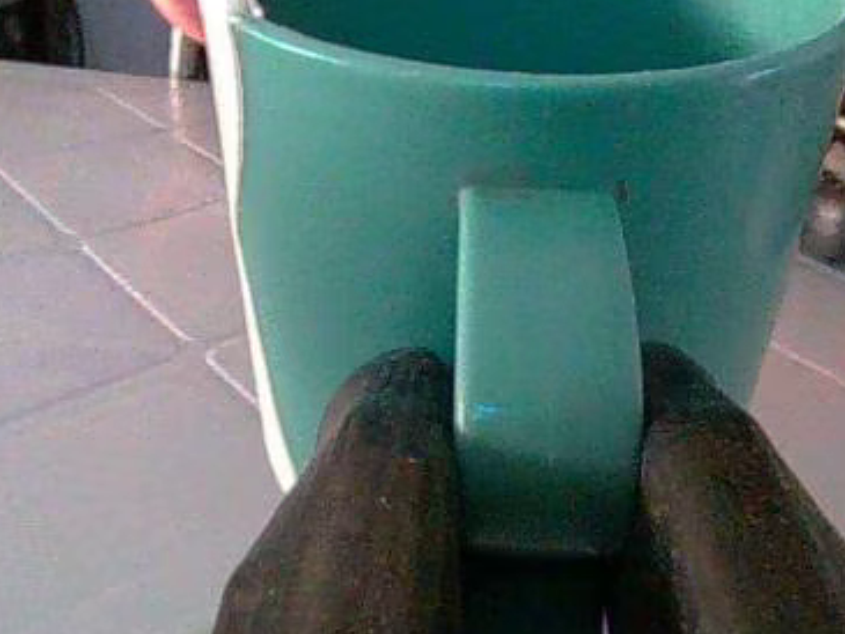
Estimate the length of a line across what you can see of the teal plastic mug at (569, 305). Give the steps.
Physical size ≈ 7.0 cm
Edge pixels: (253, 346), (783, 278)
Size in pixels = √((783 - 253)² + (346 - 278)²) = 534 px
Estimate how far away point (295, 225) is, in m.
0.106
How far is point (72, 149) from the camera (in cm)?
51.2
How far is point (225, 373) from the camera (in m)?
0.330
